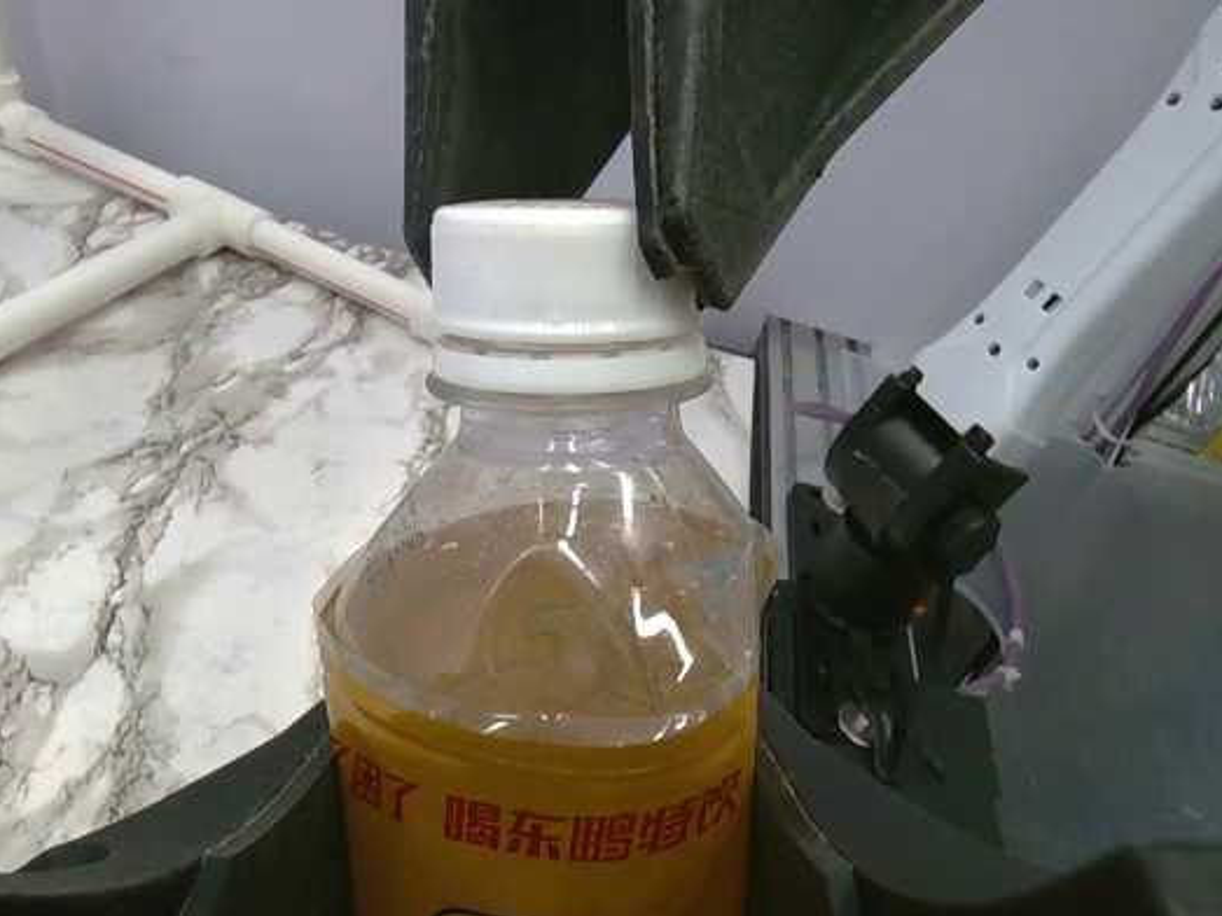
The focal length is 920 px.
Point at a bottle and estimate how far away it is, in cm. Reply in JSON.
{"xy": [540, 629], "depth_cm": 9.2}
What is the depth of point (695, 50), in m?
0.085
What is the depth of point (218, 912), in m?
0.073
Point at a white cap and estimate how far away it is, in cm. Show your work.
Pixel: (552, 304)
Opposite edges: (435, 297), (692, 297)
Span in the image = 692 - 435 = 257 px
True span ~ 2.7 cm
Depth = focal length * true span / span in the image = 920 * 2.7 / 257 = 9.7 cm
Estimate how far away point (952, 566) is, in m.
0.449
